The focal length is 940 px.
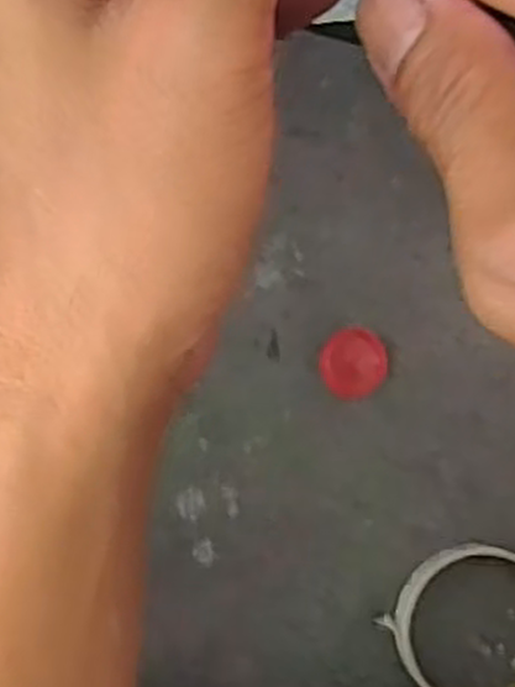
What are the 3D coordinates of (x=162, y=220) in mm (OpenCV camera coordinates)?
(-17, -21, 167)

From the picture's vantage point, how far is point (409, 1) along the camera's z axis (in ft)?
0.60

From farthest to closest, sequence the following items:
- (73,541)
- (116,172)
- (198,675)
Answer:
(198,675), (73,541), (116,172)

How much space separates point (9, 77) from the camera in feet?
0.57

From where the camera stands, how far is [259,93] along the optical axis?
0.17m

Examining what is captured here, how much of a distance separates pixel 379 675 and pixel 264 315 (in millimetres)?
196

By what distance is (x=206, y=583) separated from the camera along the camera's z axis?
0.48 meters

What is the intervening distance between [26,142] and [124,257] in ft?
0.10

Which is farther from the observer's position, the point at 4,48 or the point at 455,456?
the point at 455,456

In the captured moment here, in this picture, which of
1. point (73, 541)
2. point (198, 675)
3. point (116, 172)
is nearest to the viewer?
point (116, 172)

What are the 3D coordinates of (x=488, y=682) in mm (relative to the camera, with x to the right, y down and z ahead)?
(119, 176, 484)

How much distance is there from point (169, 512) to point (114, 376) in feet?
1.02

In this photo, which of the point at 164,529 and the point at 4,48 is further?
the point at 164,529

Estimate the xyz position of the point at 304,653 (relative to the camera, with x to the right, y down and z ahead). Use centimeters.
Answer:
(2.5, 16.2, 48.3)

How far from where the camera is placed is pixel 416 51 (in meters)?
0.18

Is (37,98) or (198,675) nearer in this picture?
(37,98)

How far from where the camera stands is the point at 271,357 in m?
0.49

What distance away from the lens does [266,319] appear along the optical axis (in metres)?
0.49

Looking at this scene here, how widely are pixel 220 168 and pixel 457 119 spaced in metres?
0.04

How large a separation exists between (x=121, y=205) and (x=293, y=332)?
32.3 centimetres

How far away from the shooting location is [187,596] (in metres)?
0.48

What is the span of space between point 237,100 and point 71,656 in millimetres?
118

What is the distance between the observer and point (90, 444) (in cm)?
18.1
